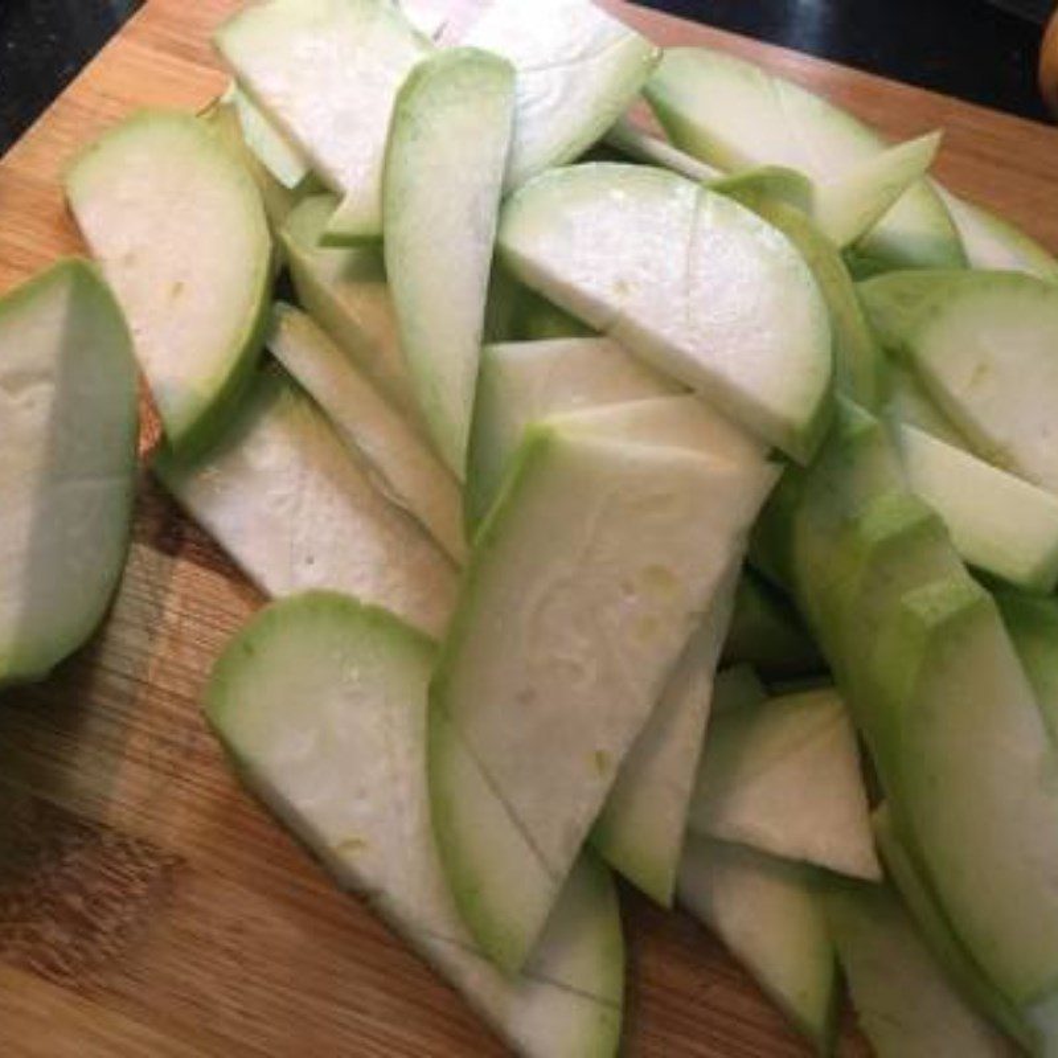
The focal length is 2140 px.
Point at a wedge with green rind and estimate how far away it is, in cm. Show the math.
Position in the image: (570, 652)
Opposite edges: (479, 942), (638, 446)
Size in the image = sqrt((638 - 479)^2 + (942 - 446)^2) = 521 px
Real size: about 8.5 cm
Distance from the camera = focal length * real size / size in the image = 2140 * 8.5 / 521 = 34.9 cm
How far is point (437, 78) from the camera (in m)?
0.399
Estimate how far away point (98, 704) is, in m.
0.378
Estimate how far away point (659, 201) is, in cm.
38.2
